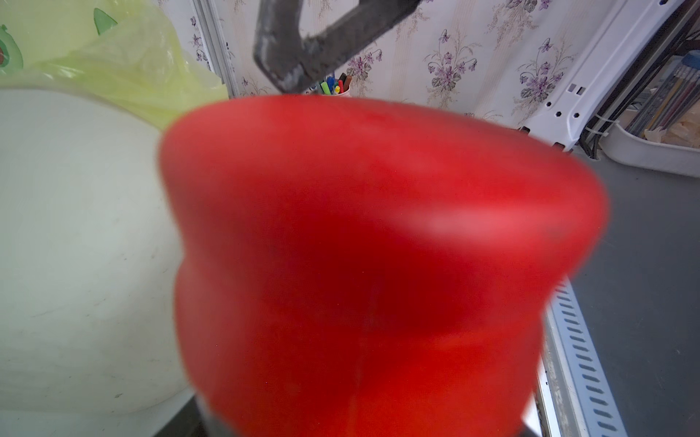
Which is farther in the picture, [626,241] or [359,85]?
[359,85]

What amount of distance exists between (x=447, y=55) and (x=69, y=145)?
704 millimetres

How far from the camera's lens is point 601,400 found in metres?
0.29

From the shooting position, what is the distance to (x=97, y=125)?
115 millimetres

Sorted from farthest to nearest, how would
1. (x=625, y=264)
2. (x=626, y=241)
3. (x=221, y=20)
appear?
(x=221, y=20)
(x=626, y=241)
(x=625, y=264)

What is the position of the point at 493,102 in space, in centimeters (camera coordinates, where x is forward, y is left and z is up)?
(64.3, -38.9, 27.9)

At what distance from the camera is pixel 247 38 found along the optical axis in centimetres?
69.3

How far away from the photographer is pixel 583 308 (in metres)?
0.35

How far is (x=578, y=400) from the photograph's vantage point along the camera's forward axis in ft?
0.94

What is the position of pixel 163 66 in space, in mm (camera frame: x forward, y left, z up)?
(146, 109, 83)

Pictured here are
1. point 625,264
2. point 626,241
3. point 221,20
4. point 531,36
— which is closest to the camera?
point 625,264

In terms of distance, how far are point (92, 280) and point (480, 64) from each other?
2.480ft

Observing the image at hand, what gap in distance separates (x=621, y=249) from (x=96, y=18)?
2.486 feet

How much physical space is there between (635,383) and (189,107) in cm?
54.3

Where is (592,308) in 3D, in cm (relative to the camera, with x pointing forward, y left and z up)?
(35.5, -35.8, -12.7)

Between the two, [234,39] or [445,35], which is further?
[234,39]

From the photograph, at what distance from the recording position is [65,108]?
0.337ft

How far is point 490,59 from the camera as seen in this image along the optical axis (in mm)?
586

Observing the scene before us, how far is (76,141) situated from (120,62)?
4.1 centimetres

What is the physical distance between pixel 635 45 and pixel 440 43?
15.55 inches

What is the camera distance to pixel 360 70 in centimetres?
66.9

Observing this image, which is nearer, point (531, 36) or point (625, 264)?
point (625, 264)

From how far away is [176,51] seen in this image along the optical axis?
0.546 feet
